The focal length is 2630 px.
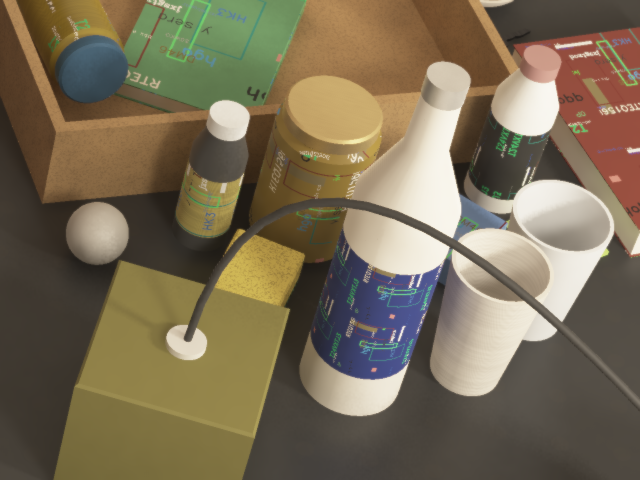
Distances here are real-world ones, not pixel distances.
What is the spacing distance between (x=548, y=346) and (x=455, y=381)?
4.02 inches

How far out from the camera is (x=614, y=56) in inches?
88.53

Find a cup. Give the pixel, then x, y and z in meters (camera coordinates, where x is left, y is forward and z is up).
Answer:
(486, 310), at (-0.120, 1.892, -0.051)

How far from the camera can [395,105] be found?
2075 millimetres

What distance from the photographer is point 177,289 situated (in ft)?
6.020

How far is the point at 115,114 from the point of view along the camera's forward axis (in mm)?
2101

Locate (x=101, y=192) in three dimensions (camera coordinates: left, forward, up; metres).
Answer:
(0.168, 2.030, 0.037)

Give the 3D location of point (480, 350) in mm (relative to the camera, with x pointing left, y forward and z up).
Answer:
(-117, 1926, -81)

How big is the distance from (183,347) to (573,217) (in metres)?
0.372

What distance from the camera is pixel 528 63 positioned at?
6.663 feet

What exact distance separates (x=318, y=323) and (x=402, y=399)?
99 mm

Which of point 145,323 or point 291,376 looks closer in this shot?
point 145,323

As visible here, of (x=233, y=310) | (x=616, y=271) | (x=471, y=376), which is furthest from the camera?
(x=616, y=271)

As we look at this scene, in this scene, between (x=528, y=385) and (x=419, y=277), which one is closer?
(x=419, y=277)

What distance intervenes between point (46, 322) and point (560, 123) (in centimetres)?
49.9

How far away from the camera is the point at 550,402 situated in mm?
1982

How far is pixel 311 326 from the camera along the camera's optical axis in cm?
192.7

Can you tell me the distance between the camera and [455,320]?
1919 mm
